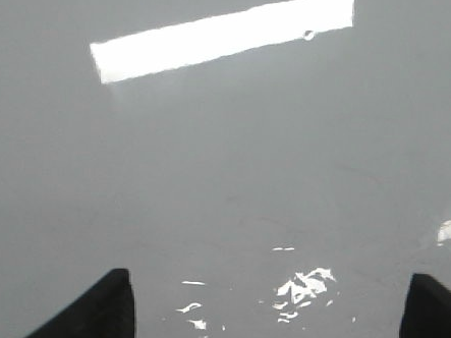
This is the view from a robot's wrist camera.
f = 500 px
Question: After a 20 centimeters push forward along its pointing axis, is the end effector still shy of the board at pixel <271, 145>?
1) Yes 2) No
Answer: 2

